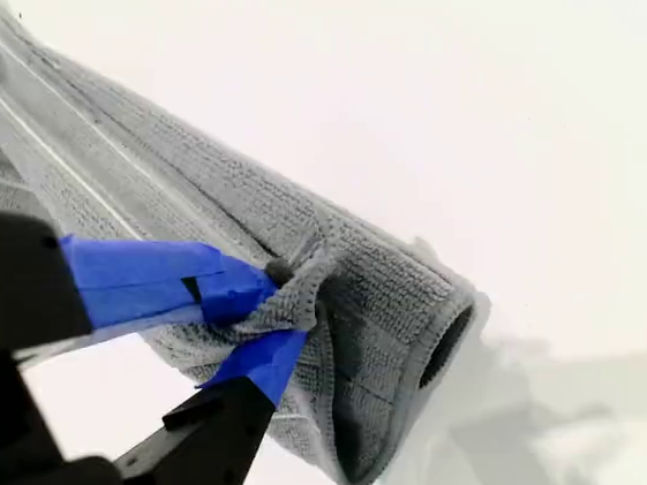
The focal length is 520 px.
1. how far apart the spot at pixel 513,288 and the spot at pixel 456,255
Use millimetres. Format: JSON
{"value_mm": 21}
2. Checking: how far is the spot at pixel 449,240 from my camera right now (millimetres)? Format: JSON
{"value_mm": 169}
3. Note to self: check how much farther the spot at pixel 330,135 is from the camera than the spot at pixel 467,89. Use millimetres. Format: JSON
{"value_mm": 28}
